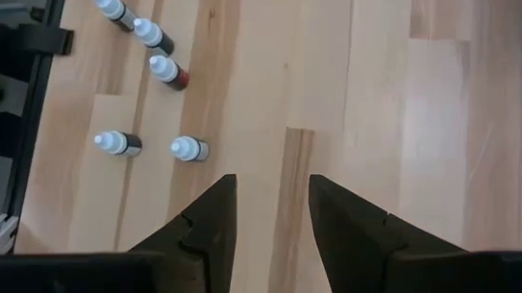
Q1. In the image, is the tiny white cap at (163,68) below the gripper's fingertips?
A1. No.

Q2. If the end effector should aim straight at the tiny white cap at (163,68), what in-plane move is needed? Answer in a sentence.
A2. Translate 7.0 centimeters to the left and 1.8 centimeters up.

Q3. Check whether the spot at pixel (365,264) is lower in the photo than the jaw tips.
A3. Yes.

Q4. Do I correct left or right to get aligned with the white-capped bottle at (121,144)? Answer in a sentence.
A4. The answer is left.

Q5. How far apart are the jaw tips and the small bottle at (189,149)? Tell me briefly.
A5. Something like 12.4 centimeters.

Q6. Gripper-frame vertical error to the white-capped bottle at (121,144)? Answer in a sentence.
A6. In the gripper frame, the vertical correction needed to align with the white-capped bottle at (121,144) is 3.9 centimeters down.

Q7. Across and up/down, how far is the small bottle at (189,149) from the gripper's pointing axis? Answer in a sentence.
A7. The alignment correction needed for the small bottle at (189,149) in gripper coordinates is 4.9 centimeters to the left and 3.4 centimeters down.

